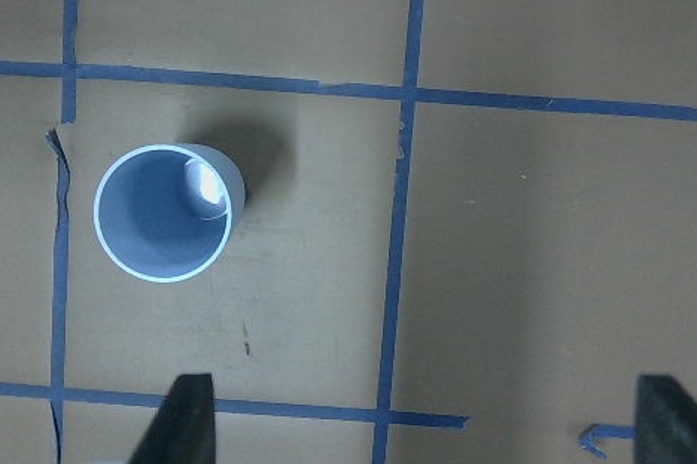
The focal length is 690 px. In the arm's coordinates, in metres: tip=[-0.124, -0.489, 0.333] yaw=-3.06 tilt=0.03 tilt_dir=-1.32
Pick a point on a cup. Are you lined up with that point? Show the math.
Cup: at (169, 201)
Going straight down, the gripper lands at: (386, 187)
Error right in the picture ~ -0.153 m
Error up in the picture ~ -0.008 m
Picture right, in the arm's axes = (cos(yaw), sin(yaw)) = (cos(-3.06), sin(-3.06)) = (-0.997, -0.082)
Picture up, in the arm's axes = (-sin(yaw), cos(yaw)) = (0.082, -0.997)
Move = error right * picture right + error up * picture up = -0.153 * (-0.997, -0.082) + (-0.008) * (0.082, -0.997) = (0.152, 0.021) m
Target = tip + move = (-0.124, -0.489) + (0.152, 0.021) = (0.028, -0.468) m
Distance to move = sqrt(0.152**2 + 0.021**2) = 0.153 m
Lined up (within 0.02 m)? 0.153 >= 0.02, so no
